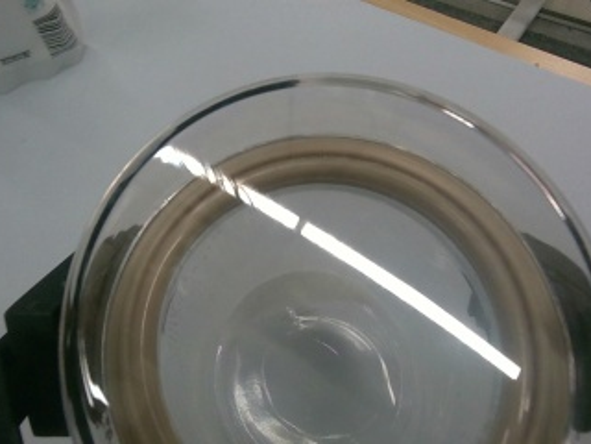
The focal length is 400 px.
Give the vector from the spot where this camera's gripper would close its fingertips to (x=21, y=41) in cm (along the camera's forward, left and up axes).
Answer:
(14.5, 18.7, 12.9)

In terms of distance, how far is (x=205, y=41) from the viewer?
0.309m

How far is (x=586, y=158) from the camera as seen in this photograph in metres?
0.258

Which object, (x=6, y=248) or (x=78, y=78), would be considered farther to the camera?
(x=78, y=78)

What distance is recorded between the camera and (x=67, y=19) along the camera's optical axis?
27.2cm

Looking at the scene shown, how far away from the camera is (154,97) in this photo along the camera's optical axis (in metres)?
0.279

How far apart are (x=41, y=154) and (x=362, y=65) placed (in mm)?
231

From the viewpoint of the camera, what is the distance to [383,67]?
298 millimetres

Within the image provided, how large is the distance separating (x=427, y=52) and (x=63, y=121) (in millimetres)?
268

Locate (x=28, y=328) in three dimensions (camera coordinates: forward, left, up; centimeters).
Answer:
(7.0, 4.8, -1.9)

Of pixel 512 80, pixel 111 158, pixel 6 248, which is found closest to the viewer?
pixel 6 248

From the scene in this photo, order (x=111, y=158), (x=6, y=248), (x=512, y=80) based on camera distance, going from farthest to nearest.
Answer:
(x=512, y=80) → (x=111, y=158) → (x=6, y=248)

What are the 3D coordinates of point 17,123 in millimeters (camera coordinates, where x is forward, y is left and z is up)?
(265, 191, 68)

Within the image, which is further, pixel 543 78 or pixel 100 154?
pixel 543 78

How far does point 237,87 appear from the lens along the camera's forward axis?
0.937 ft

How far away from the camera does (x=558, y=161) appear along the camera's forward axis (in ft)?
0.840

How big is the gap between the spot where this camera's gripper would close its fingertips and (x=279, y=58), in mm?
231

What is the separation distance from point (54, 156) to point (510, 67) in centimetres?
32.4

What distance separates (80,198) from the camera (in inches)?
9.32

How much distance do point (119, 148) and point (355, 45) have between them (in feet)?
0.628

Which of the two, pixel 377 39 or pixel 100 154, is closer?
pixel 100 154

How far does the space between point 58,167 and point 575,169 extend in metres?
0.324

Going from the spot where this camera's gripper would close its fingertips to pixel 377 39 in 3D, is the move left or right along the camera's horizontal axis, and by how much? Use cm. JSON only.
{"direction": "right", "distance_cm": 6.0}

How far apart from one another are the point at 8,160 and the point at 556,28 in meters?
1.611

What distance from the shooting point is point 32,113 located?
26.9 cm

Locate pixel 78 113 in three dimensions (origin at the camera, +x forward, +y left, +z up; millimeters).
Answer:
(270, 150, 75)
